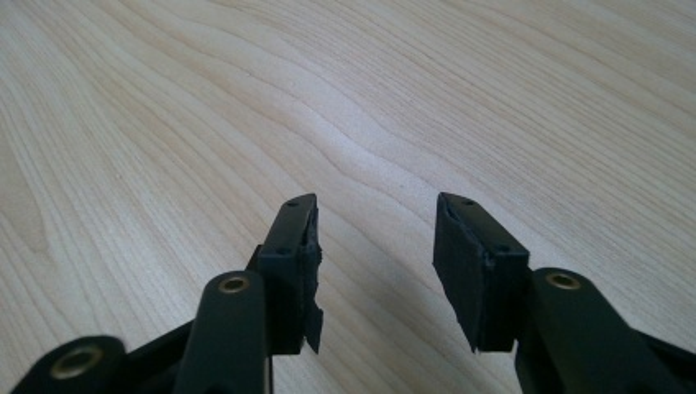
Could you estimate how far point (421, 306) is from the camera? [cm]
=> Estimated at 12.3 centimetres.
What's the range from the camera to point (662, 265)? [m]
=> It's roughly 0.123 metres from the lens.
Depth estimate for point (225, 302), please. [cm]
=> It's about 6.2 centimetres away.
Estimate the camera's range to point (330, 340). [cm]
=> 12.1 centimetres or so.
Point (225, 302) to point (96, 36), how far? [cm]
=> Roughly 19.7 centimetres in a straight line.
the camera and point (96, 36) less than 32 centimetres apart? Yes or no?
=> Yes.
